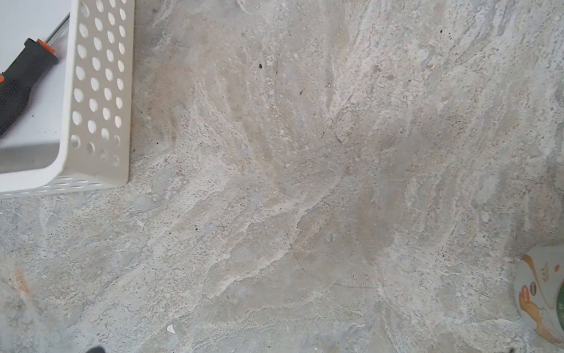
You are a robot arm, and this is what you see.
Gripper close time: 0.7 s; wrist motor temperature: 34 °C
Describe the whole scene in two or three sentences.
A grey-beige, stone-patterned surface with pale veins fills most of the view. At the top left is part of a white basket with round holes, holding a black and orange tool. At the right edge, a pale container with orange and green markings is partly in view.
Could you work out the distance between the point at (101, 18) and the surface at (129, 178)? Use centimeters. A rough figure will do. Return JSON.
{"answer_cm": 12}
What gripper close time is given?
0.7 s
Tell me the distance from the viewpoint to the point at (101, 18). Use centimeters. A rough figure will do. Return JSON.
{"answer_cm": 28}
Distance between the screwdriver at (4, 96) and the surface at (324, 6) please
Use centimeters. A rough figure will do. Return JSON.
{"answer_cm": 28}
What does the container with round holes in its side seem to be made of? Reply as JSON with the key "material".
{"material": "plastic"}
